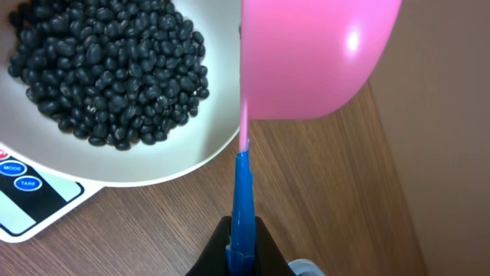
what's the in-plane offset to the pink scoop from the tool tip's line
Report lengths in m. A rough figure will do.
0.02 m to the right, then 0.07 m up
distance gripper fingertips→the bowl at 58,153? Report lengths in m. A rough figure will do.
0.11 m
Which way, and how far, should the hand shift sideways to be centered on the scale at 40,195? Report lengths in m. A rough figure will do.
0.15 m to the left
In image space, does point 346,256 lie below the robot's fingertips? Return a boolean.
true
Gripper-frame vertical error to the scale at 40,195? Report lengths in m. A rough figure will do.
0.04 m down
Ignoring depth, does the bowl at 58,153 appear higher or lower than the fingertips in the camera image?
higher
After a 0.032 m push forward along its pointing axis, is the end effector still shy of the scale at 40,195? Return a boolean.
true
